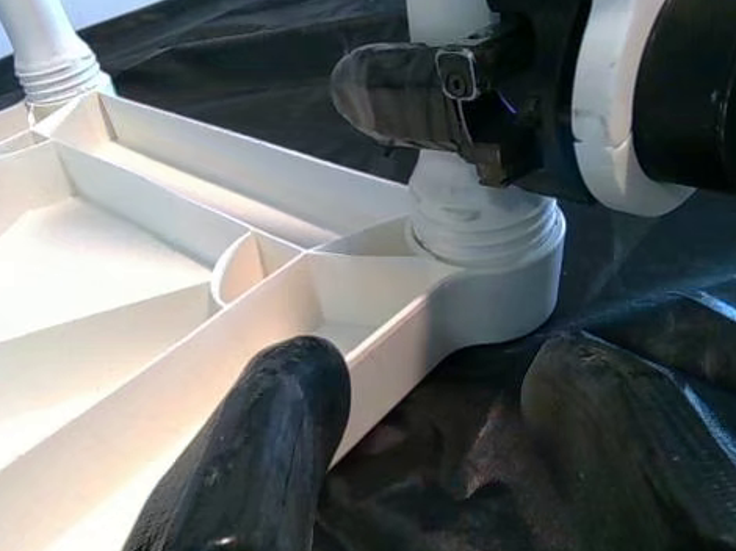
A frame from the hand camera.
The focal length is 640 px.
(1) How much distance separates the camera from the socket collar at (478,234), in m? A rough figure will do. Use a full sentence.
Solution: The socket collar at (478,234) is at a depth of 0.20 meters.
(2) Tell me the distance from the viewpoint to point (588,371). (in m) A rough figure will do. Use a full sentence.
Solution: Point (588,371) appears at a camera distance of 0.08 meters.
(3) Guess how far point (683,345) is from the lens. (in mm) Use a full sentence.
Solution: Point (683,345) is at a depth of 203 millimeters.
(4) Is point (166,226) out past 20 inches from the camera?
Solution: nope
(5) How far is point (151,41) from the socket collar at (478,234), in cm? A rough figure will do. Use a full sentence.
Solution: A straight line from point (151,41) to the socket collar at (478,234) would be 47 centimeters long.
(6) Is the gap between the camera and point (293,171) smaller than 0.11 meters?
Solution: nope
